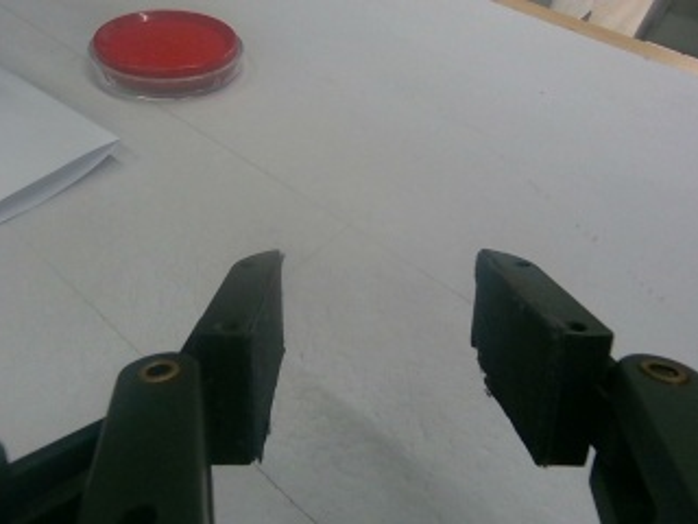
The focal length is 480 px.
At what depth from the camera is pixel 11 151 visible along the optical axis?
188mm

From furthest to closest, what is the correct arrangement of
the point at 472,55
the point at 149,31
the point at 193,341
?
the point at 472,55 > the point at 149,31 > the point at 193,341

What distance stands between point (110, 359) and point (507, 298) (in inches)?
4.63

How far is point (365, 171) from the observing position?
0.220m

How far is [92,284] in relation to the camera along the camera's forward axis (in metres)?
0.159

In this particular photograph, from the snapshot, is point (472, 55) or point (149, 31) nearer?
point (149, 31)

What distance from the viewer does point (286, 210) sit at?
19.6cm

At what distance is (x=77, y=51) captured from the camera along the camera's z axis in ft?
0.860

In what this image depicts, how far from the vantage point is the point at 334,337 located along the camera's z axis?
0.517 ft

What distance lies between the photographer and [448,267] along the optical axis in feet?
0.608

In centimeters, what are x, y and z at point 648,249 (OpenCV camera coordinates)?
(12.9, -0.5, 20.7)

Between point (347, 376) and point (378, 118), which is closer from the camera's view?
point (347, 376)

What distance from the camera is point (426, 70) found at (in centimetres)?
29.3

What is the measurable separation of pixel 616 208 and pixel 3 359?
0.818 ft

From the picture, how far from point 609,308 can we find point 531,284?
11.7 cm

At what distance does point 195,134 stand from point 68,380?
0.425ft

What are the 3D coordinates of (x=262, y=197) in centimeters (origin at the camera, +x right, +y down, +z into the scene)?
(-3.6, -2.7, 19.9)

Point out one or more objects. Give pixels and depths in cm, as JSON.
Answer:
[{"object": "dish", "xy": [166, 44], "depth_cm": 25.2}]
